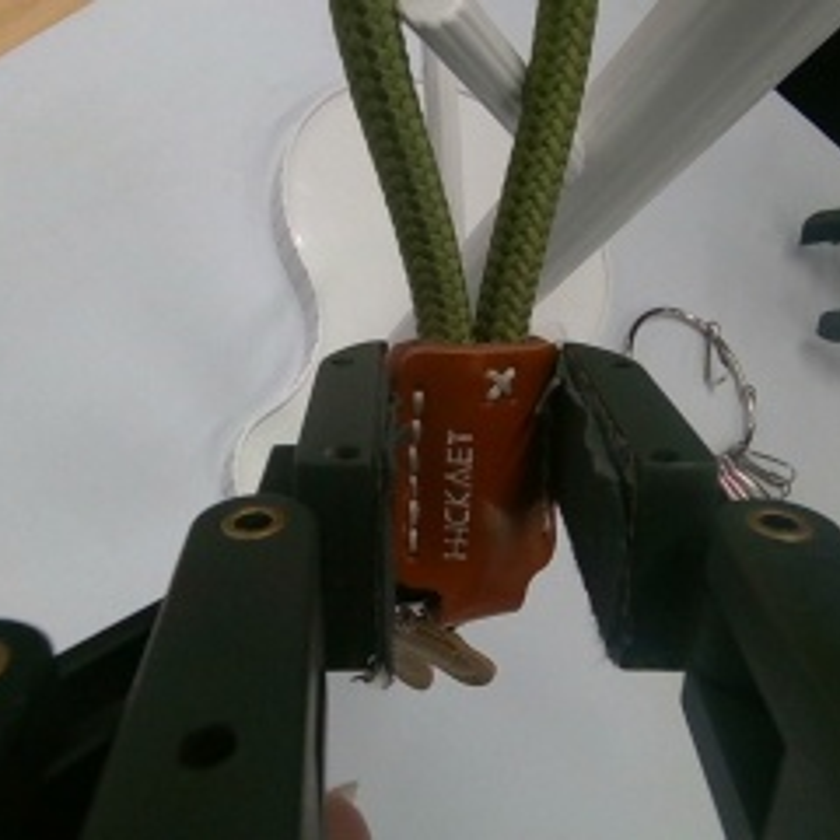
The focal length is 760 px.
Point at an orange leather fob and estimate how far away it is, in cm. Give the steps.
Location: (470, 498)
Edges: (472, 349), (477, 618)
Span in pixels = sqrt((477 - 472)**2 + (618 - 349)**2) = 269 px
Actual span ~ 3.7 cm
Distance = focal length * actual span / span in pixels = 760 * 3.7 / 269 = 10.5 cm
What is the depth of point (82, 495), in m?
0.251
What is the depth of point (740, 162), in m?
0.493
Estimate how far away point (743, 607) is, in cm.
6.8
